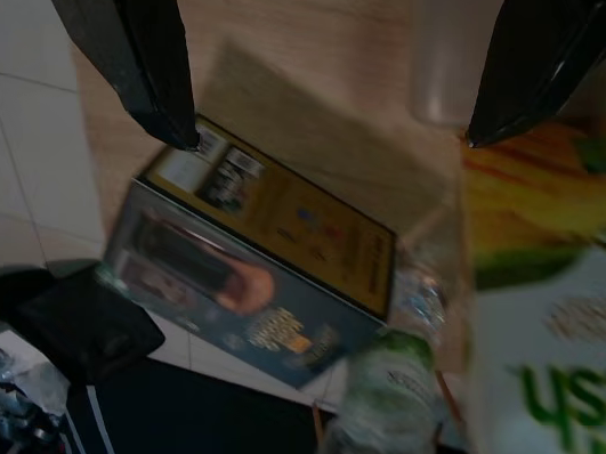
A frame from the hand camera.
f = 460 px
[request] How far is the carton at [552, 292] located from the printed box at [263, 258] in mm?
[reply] Approximately 124 millimeters
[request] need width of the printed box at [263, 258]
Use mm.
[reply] Approximately 136 millimeters
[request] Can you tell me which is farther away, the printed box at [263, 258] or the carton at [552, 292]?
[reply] The printed box
